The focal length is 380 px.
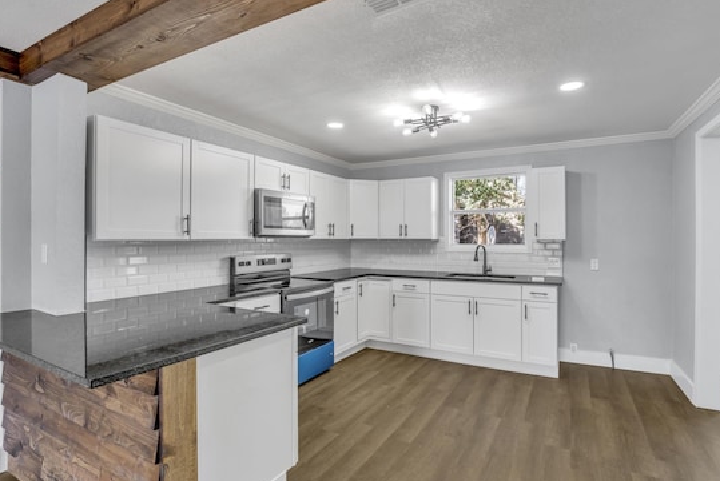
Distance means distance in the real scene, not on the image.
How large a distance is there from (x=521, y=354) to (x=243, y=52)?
3.61 meters

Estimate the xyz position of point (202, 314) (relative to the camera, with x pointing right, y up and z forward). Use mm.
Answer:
(-891, -418, 2158)

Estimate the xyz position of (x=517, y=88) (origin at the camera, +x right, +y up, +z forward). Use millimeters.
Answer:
(1153, 1110, 2746)

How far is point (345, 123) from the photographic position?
3.62 metres

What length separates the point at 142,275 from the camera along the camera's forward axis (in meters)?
3.02

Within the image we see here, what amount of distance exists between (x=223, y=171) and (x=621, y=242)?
4.08 m

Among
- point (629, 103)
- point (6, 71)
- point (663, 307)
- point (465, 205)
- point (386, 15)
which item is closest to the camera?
point (386, 15)

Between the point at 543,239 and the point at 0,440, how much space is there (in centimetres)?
469

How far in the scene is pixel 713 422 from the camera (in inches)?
111

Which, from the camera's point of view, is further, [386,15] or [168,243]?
[168,243]

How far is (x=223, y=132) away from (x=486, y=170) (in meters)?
3.04

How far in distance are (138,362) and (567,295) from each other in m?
4.23

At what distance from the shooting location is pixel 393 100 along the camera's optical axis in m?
3.01

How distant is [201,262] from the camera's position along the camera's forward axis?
11.3 feet

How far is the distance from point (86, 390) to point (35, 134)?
1.66 metres

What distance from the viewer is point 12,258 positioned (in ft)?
7.56

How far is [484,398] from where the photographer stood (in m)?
3.28

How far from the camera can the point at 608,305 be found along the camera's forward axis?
4037mm

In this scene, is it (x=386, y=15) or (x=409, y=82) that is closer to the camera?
(x=386, y=15)

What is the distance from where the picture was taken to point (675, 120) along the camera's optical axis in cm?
341

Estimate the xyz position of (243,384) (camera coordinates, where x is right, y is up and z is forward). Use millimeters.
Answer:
(-547, -675, 1794)

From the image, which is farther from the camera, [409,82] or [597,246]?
[597,246]

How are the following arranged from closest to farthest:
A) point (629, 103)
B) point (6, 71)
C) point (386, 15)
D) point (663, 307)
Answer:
point (386, 15)
point (6, 71)
point (629, 103)
point (663, 307)
